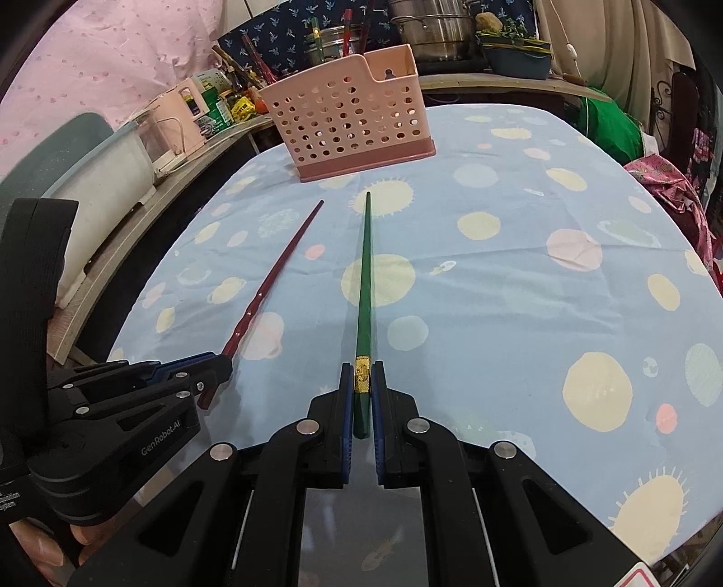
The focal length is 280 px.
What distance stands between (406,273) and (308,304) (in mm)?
73

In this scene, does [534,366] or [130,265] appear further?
[130,265]

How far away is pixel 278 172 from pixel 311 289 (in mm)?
305

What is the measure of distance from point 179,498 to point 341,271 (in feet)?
0.612

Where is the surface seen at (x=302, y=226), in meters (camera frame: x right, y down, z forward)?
(-0.060, -0.076, 0.267)

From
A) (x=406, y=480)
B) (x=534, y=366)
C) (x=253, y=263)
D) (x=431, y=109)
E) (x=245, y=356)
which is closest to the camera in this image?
(x=406, y=480)

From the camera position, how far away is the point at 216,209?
1.309 feet

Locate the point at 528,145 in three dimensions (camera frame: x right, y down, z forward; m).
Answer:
(0.212, -0.204, 0.272)

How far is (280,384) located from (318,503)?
0.255 ft

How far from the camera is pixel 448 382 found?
0.454 ft

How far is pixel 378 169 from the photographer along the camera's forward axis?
1.003 feet

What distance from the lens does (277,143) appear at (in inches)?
32.83

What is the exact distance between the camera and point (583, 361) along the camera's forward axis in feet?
0.385

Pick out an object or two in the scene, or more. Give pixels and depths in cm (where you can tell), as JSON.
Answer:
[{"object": "red chopstick", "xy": [269, 280], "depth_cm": 23.1}, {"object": "green chopstick", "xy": [365, 280]}, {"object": "pink appliance", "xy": [174, 121], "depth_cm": 55.2}, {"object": "basket", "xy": [348, 126], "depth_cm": 28.4}]

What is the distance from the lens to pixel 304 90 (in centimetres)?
24.4

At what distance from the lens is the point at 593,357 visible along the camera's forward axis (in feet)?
0.379

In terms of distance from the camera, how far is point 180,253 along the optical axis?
13.50 inches

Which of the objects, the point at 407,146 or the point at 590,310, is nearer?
the point at 590,310
